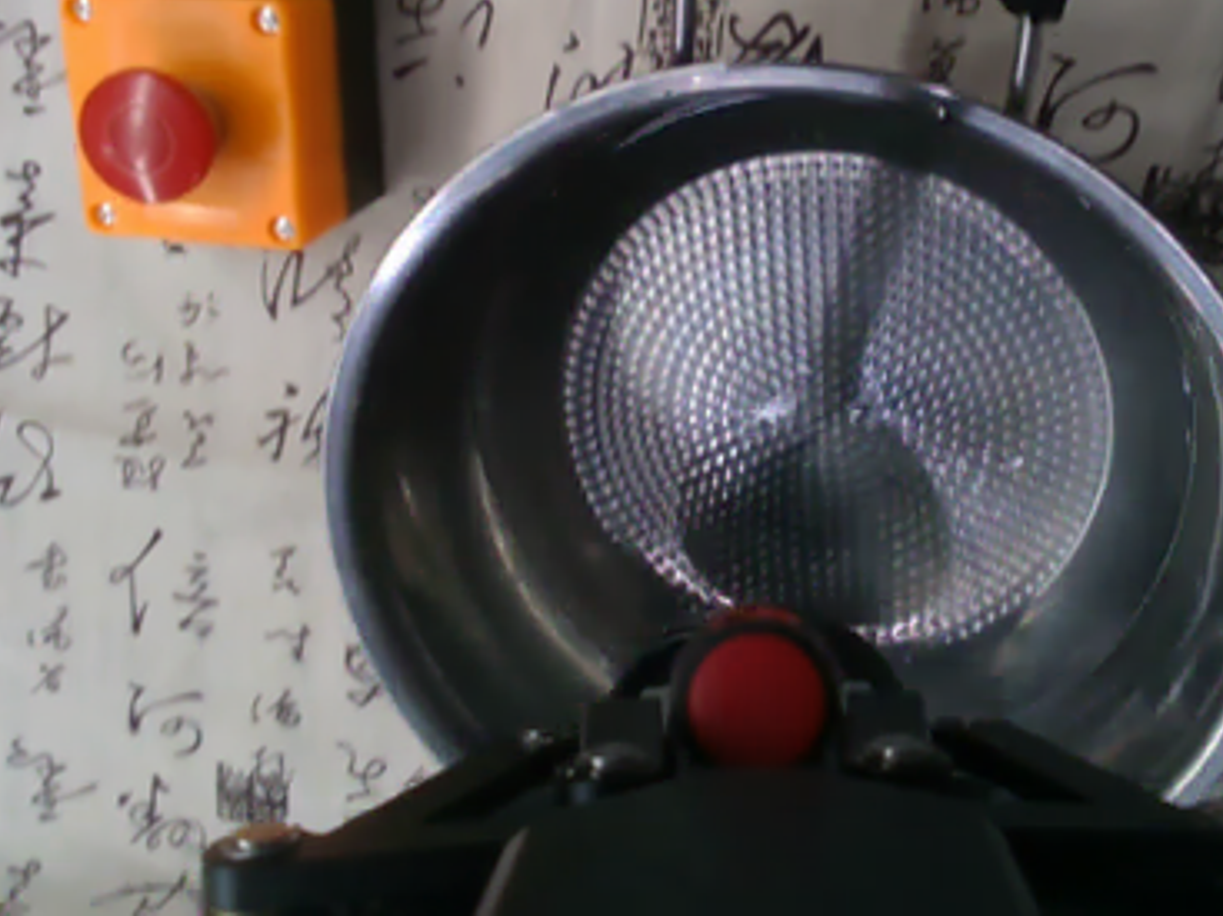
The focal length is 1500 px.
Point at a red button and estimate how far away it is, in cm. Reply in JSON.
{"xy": [151, 138], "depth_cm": 43.7}
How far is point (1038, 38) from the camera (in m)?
0.381
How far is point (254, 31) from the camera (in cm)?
44.7
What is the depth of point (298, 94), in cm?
45.7
